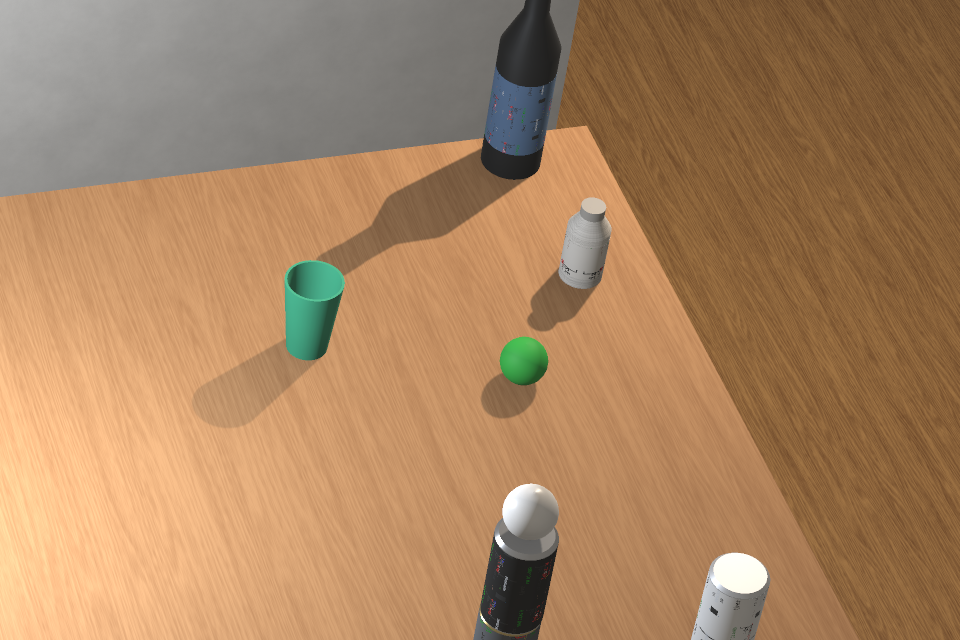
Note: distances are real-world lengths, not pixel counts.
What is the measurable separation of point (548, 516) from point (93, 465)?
0.620 m

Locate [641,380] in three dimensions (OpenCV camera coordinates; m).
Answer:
(0.190, 0.071, 3.795)

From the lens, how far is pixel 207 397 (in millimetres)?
3684

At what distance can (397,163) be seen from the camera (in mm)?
4025

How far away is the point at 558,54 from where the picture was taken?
3.921m

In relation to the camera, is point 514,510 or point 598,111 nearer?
point 514,510

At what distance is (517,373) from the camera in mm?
3729

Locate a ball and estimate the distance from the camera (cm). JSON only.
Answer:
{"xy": [530, 511], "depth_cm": 321.0}

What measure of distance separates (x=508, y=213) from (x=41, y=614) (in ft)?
2.872

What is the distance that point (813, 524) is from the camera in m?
4.830

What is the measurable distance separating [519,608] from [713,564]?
0.254 meters

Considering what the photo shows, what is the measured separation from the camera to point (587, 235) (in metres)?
3.845

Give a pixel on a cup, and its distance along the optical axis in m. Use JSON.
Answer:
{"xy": [311, 307], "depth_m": 3.678}

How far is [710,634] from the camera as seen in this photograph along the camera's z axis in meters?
3.450

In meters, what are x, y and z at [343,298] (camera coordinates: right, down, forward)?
(-0.162, -0.026, 3.833)

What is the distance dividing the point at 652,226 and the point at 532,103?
1.355m

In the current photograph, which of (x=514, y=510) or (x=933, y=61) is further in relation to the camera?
(x=933, y=61)

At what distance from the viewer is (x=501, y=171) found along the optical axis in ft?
13.200
